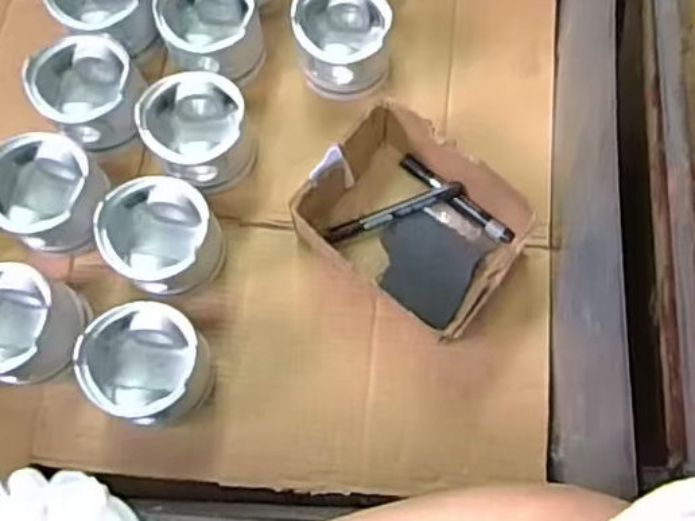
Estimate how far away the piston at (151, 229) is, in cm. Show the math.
Endpoints: (94, 237), (223, 237)
Actual size ≈ 12.7 cm
Size in pixels = 223 − 94 = 129 px
Focal length ≈ 760 px
Depth = focal length × actual size ÷ size in pixels = 760 × 12.7 ÷ 129 = 74.8 cm
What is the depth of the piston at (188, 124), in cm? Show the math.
Endpoints: (204, 71), (205, 192)
Actual size ≈ 12.7 cm
Size in pixels = √((205 − 204)² + (192 − 71)²) = 121 px
Depth = focal length × actual size ÷ size in pixels = 760 × 12.7 ÷ 121 = 79.8 cm
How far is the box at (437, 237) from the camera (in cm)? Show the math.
Endpoints: (325, 153), (502, 283)
Actual size ≈ 22.6 cm
Size in pixels = √((502 − 325)² + (283 − 153)²) = 220 px
Depth = focal length × actual size ÷ size in pixels = 760 × 22.6 ÷ 220 = 78.1 cm
